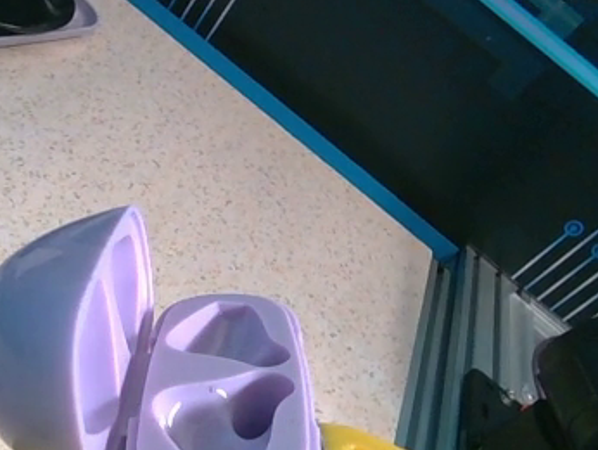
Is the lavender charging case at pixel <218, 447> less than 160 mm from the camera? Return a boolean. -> True
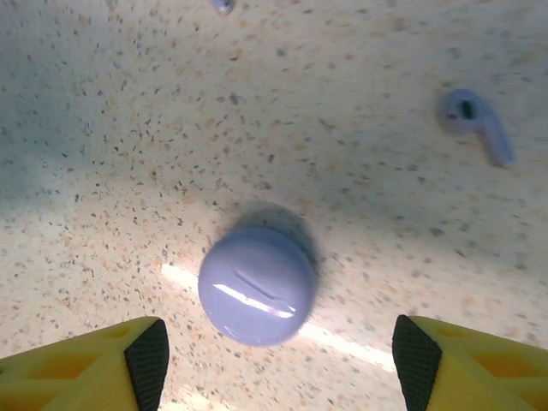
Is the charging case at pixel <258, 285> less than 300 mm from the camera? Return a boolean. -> True
